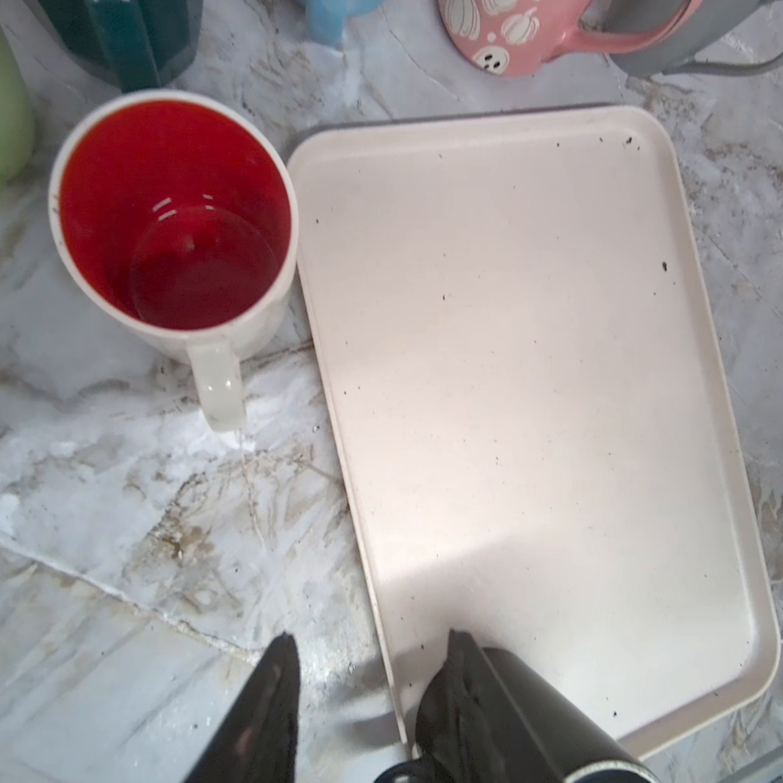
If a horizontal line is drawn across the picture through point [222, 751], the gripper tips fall above it.
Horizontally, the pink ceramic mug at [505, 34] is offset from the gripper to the right.
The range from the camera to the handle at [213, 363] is 0.170 m.
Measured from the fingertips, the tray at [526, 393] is 0.215 m away.
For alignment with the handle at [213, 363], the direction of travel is left.
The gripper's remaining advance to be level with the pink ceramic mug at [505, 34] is 0.253 m.
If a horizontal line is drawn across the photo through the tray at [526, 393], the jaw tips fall below it.
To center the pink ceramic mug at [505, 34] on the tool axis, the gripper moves 0.077 m right and 0.155 m up.
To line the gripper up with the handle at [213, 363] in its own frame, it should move 0.061 m left and 0.027 m up.
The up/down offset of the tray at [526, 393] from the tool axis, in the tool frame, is 0.027 m down.
